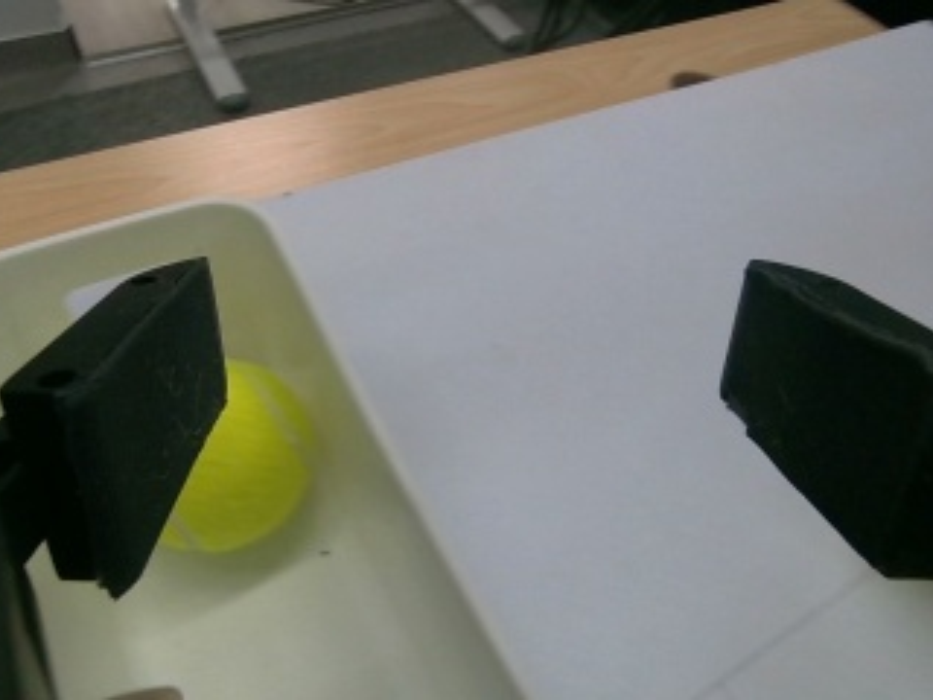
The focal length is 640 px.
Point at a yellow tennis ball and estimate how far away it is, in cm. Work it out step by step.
Pixel: (240, 462)
Edge pixels: (219, 552), (283, 383)
Apparent span = √((283 − 219)² + (552 − 383)²) = 181 px
Actual span ≈ 6.3 cm
Depth = focal length × actual span ÷ apparent span = 640 × 6.3 ÷ 181 = 22.3 cm
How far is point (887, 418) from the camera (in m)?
0.073
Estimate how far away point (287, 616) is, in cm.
22.7
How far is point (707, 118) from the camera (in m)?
0.434
